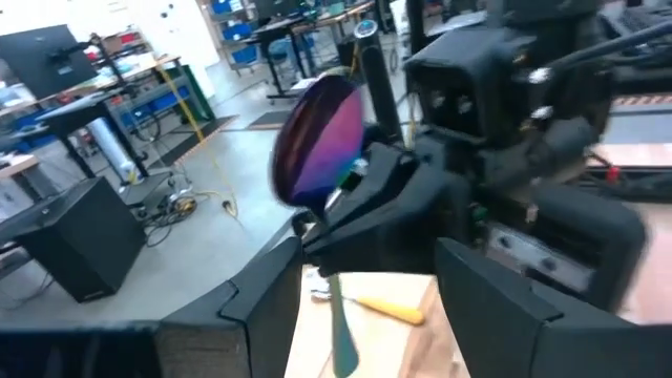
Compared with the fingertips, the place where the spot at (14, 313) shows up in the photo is lower.
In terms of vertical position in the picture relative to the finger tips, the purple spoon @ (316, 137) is further up.
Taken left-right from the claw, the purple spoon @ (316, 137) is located 0.018 m left.
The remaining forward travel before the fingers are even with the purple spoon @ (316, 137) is 0.029 m.
